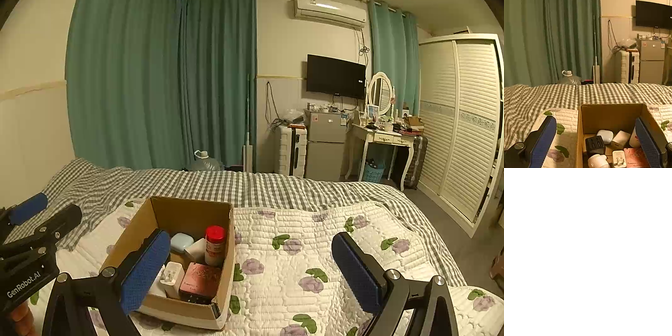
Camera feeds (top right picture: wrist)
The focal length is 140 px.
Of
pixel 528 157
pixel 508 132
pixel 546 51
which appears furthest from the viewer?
pixel 546 51

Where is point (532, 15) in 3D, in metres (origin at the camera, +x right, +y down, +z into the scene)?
(-0.749, -0.901, 1.563)

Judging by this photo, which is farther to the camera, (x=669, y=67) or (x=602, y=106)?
(x=669, y=67)

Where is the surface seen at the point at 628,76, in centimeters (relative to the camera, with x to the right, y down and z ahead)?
(58.2, -9.9, 192.8)

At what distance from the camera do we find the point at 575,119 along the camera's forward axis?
1.490 feet

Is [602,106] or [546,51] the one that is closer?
[602,106]

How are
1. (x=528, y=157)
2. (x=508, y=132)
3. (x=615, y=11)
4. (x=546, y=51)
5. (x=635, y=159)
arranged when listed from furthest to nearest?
(x=546, y=51)
(x=615, y=11)
(x=508, y=132)
(x=635, y=159)
(x=528, y=157)

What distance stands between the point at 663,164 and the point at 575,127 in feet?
1.281

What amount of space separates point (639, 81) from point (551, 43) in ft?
5.062

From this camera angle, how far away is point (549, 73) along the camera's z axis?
7.605 ft

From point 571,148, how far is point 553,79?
2.138 metres

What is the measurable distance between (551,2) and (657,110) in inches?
89.58

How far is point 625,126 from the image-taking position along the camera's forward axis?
404 mm

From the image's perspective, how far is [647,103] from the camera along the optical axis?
1.616ft

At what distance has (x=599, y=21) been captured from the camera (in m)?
2.057

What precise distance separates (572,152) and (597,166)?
0.329 feet

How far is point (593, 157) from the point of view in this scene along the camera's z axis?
0.291 metres

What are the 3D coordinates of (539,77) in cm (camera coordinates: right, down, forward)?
(-69.6, -8.5, 189.3)

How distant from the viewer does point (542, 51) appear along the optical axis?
205.7 centimetres

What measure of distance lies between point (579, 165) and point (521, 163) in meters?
0.209

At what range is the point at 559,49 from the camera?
227.9 centimetres

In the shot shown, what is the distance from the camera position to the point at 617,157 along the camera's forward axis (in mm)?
278

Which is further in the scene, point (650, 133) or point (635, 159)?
point (635, 159)
